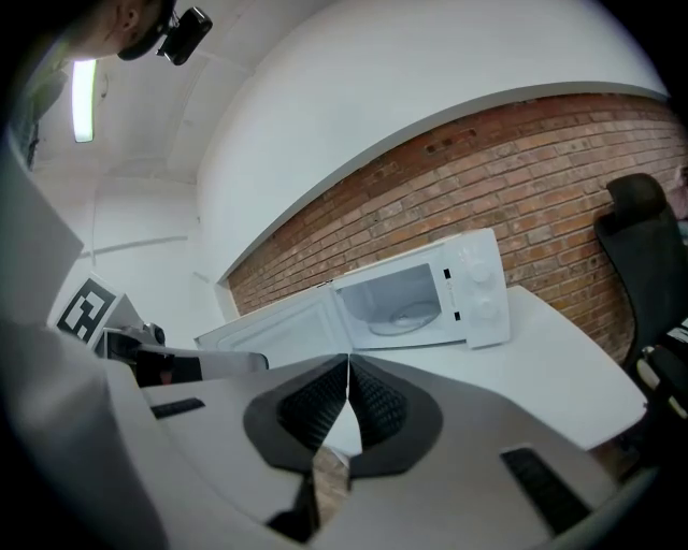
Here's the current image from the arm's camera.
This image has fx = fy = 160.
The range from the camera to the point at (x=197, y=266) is 166.4 centimeters.
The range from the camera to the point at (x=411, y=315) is 52.7 centimeters.
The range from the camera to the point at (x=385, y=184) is 65.5 centimeters.
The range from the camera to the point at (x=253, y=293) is 150.1 centimeters.
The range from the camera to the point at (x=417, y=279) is 59.9 centimeters.
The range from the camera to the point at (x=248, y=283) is 150.5 centimeters.
